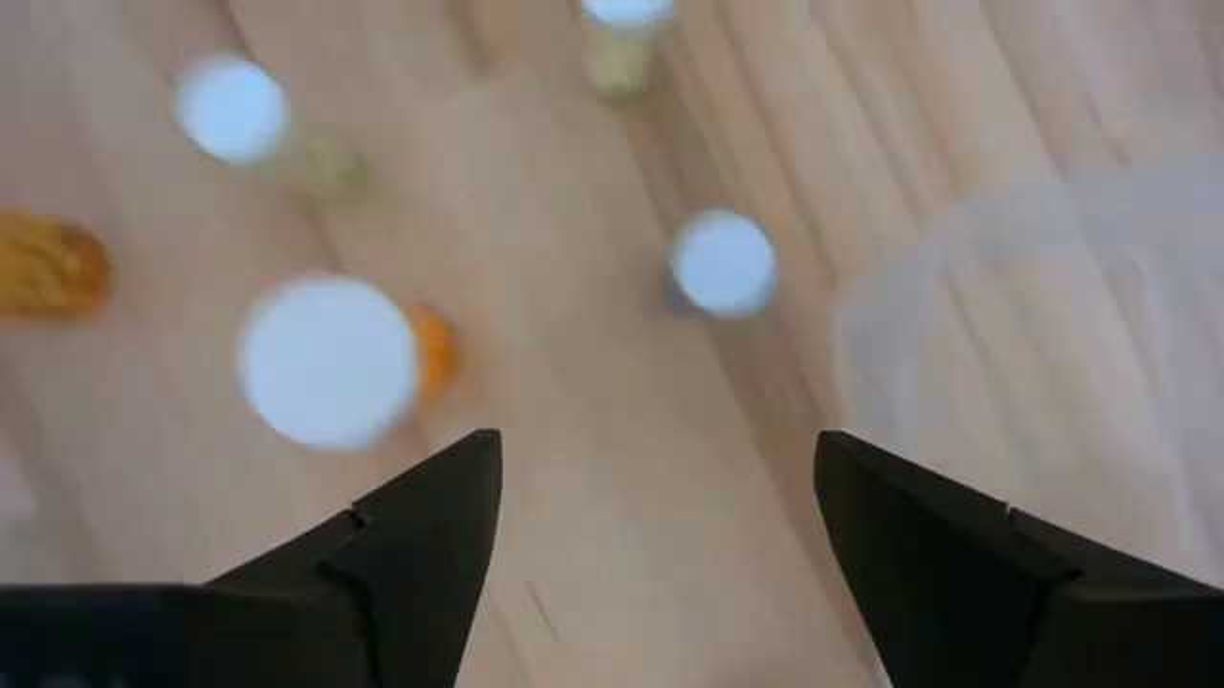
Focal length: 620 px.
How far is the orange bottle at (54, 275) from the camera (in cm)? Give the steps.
Real size ≈ 3.2 cm
Opposite edges: (54, 220), (54, 316)
Size in pixels = 316 - 220 = 96 px
Distance = focal length × real size / size in pixels = 620 × 3.2 / 96 = 20.7 cm
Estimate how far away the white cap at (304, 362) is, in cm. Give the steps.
Real size ≈ 4.6 cm
Opposite edges: (238, 362), (417, 362)
Size in pixels = 417 - 238 = 179 px
Distance = focal length × real size / size in pixels = 620 × 4.6 / 179 = 15.9 cm
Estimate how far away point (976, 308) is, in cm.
22.7
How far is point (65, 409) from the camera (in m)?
0.222
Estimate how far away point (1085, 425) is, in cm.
22.8
